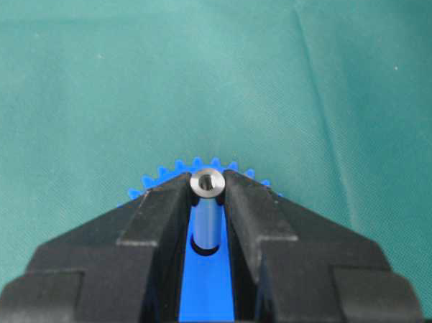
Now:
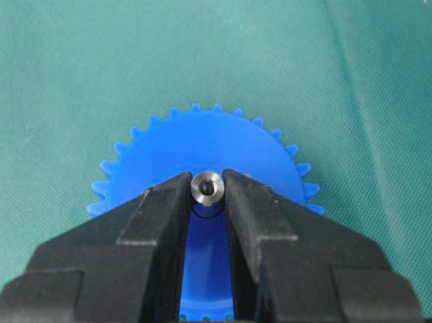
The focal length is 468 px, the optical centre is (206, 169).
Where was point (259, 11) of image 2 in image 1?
[253, 74]
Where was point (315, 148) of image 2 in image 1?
[299, 196]
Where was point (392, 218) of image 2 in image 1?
hidden
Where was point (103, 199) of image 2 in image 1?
hidden
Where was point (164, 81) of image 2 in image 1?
[171, 134]
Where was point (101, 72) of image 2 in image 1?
[116, 124]
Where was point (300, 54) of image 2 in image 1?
[287, 113]
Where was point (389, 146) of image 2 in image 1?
[361, 194]
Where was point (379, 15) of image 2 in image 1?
[355, 81]
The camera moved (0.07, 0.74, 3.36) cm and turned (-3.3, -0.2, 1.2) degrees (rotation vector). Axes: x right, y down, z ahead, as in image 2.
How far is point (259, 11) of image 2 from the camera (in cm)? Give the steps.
In image 1: (253, 74)
Lens distortion: small
Without the rotation = (253, 74) rotated by (3.3, 0.2, -1.2) degrees = (253, 45)
Disparity in y = 45 - 11 = 34 px
Pixels from centre = 45 - 169 = -124 px
Depth = (focal length * move down - pixels from centre * move ahead) / disparity = (468 * 0.74 - (-124) * 3.36) / 34 = (346.32 - (-416.64)) / 34 = 762.96 / 34 = 22.4 cm
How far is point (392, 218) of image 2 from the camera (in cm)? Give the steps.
In image 1: hidden, so can't triangulate
Depth by eye ≈ 18.6 cm
